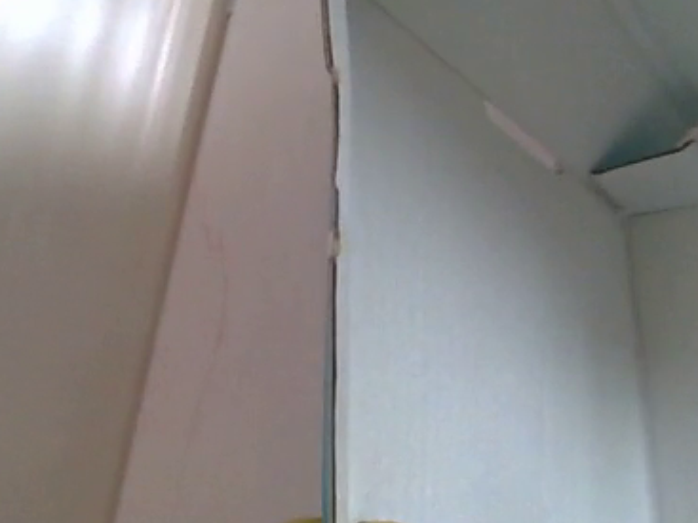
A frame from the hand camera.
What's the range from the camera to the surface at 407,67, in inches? 5.8
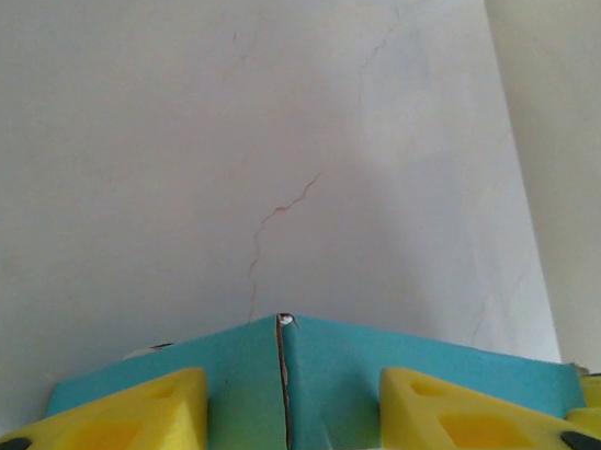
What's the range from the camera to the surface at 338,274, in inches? 11.4
